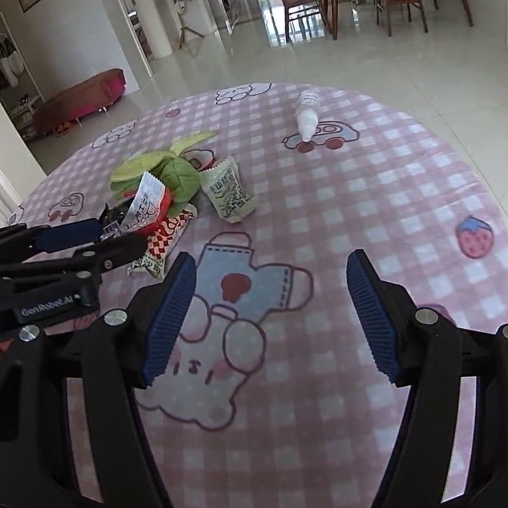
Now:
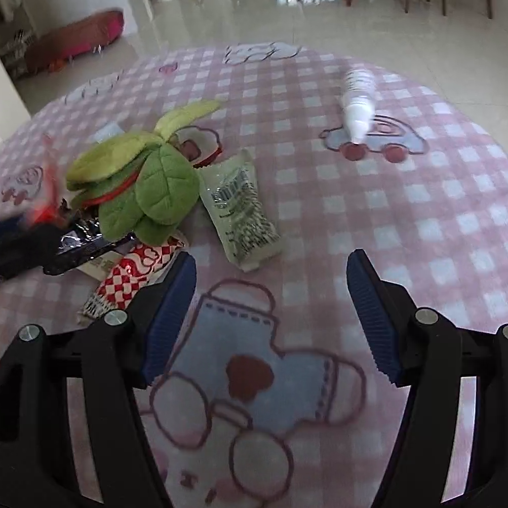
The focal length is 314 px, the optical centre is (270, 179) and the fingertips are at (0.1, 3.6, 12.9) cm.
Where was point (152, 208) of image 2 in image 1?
[170, 194]
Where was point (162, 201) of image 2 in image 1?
[176, 189]
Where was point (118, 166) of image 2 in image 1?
[146, 170]
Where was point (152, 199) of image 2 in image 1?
[169, 188]
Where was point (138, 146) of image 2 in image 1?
[158, 158]
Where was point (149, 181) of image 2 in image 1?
[167, 178]
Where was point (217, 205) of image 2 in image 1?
[213, 192]
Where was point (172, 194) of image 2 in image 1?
[182, 185]
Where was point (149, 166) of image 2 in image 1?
[167, 170]
